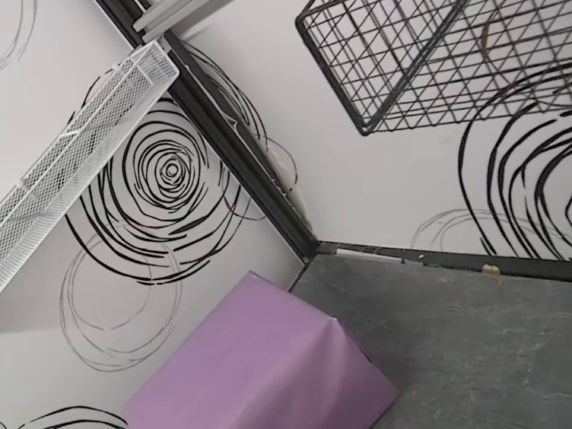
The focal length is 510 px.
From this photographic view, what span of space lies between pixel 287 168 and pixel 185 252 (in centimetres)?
20.0

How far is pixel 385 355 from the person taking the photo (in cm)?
65.3

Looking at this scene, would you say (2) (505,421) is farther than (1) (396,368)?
No

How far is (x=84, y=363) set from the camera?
0.675 m

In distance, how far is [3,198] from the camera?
1.954 feet

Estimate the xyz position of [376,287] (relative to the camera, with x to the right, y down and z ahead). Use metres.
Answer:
(0.106, 0.091, 0.740)

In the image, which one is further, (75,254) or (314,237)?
(314,237)

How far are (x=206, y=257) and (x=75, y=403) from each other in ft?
0.951

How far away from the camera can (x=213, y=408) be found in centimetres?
52.7

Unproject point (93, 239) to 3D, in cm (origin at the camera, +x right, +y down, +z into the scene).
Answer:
(-26.6, 3.1, 68.4)

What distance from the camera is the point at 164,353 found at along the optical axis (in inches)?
30.01

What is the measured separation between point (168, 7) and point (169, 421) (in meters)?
0.449

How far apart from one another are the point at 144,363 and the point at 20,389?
190mm

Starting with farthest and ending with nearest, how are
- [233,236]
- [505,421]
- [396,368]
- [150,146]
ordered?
1. [233,236]
2. [150,146]
3. [396,368]
4. [505,421]

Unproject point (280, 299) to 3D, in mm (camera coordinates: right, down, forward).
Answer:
(-10, 88, 594)

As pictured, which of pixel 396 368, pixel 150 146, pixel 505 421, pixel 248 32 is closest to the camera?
pixel 505 421

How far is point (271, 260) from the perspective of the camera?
0.887 m

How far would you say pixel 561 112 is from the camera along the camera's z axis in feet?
1.843

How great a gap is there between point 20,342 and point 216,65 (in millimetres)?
460

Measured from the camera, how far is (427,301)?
0.681 m

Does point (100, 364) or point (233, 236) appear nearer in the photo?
point (100, 364)

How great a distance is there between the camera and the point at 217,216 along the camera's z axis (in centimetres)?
82.0

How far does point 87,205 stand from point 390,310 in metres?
0.409
